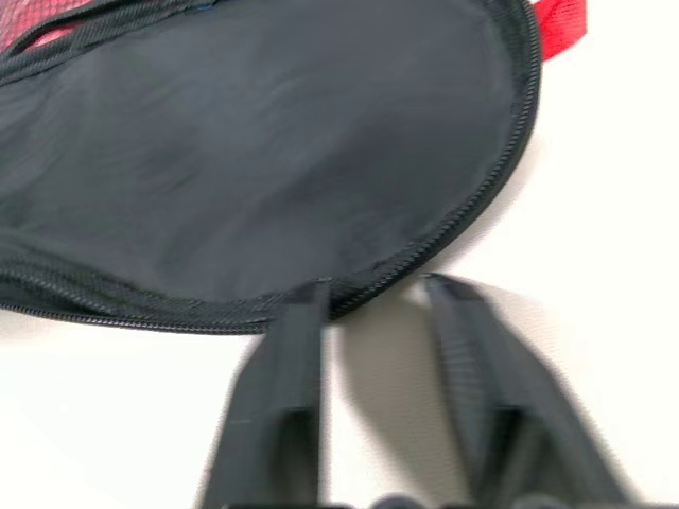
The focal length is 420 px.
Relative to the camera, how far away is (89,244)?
0.435 feet

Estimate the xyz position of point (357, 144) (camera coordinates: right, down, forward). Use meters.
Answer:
(0.007, -0.031, 0.118)

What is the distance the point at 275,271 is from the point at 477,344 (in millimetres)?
55

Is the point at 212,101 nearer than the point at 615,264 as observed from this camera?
No

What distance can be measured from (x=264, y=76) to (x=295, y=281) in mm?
82

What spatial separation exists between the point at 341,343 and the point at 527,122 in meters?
0.073

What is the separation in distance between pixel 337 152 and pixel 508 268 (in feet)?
0.183

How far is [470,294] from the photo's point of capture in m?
0.084

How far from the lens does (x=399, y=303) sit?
0.102 meters

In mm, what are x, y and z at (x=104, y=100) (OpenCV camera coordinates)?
(-91, -61, 164)

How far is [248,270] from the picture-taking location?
11.0cm

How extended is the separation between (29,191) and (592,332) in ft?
0.621

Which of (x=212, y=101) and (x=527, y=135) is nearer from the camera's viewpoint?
(x=527, y=135)

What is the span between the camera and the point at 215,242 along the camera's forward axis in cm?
11.8

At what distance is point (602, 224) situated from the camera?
0.107 metres

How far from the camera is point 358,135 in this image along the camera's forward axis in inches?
4.70

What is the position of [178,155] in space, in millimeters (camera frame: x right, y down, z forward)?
(-53, -34, 143)

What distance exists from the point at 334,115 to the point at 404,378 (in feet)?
0.255

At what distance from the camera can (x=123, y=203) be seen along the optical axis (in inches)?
5.49

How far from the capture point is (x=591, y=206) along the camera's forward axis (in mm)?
109
